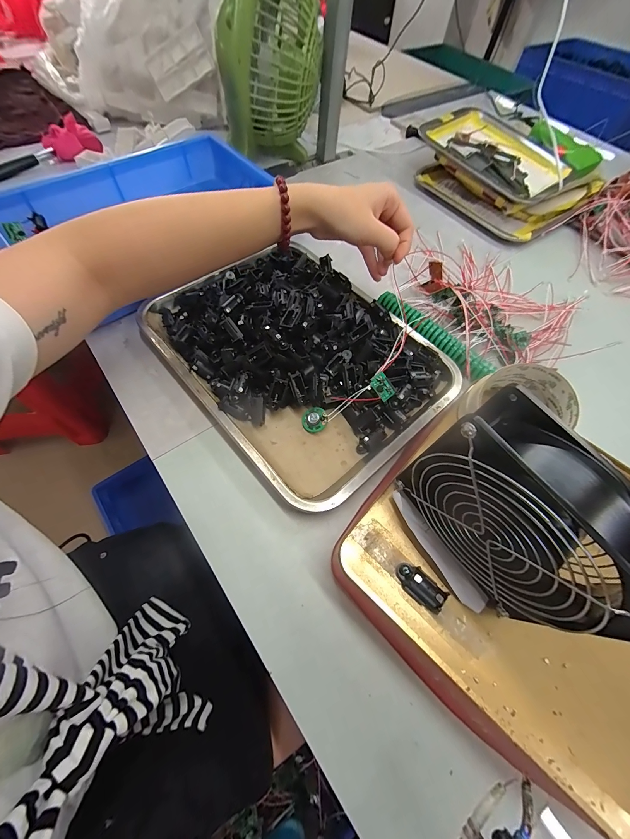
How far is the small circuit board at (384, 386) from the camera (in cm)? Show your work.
Edges: (373, 375), (391, 397)
Real size ~ 3.0 cm
Size in the image = sqrt((391 - 373)**2 + (397 - 375)**2) = 28 px
Focal length ~ 310 px
Depth = focal length * real size / size in the image = 310 * 3.0 / 28 = 33.2 cm
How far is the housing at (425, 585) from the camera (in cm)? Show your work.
Edges: (397, 566), (442, 606)
Real size ~ 4.3 cm
Size in the image = sqrt((442 - 397)**2 + (606 - 566)**2) = 60 px
Depth = focal length * real size / size in the image = 310 * 4.3 / 60 = 22.2 cm
